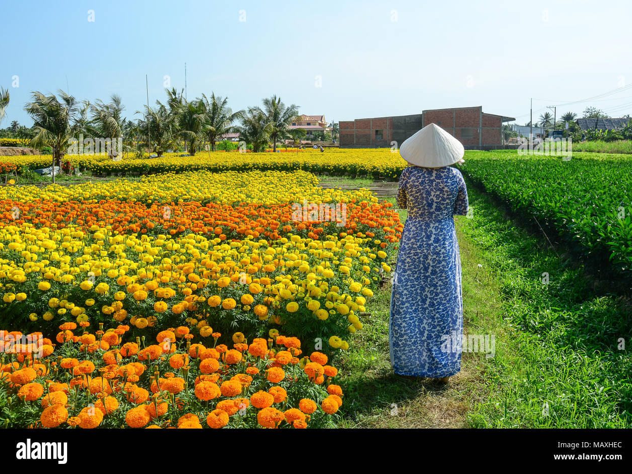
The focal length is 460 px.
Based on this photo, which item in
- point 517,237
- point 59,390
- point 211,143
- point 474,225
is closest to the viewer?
point 59,390

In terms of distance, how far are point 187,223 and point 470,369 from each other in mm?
3858

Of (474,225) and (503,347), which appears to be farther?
(474,225)

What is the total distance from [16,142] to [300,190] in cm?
4117

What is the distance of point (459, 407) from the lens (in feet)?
9.34

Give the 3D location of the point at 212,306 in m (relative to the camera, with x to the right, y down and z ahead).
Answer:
(-0.70, 0.47, 3.08)

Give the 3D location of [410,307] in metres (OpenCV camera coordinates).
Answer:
(0.63, 0.47, 3.04)

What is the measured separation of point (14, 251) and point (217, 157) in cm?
2198

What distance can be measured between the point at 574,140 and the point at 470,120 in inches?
720

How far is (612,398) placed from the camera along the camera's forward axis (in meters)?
2.92

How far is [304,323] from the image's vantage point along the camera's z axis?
3.16m

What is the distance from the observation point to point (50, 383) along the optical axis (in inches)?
88.7

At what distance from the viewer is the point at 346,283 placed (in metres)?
3.59

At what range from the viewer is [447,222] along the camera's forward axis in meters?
2.99

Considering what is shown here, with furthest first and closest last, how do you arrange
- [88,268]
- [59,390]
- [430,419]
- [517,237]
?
[517,237] > [88,268] > [430,419] > [59,390]

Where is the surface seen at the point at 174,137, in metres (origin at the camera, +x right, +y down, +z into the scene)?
(-9.07, -6.40, 29.40)

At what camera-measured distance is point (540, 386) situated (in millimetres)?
3043

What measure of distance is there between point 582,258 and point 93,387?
17.8ft

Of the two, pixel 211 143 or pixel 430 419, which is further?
pixel 211 143

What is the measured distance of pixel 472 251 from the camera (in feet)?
22.5

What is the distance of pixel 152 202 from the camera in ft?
25.1

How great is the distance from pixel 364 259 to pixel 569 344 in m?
1.82

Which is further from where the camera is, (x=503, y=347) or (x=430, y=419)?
(x=503, y=347)
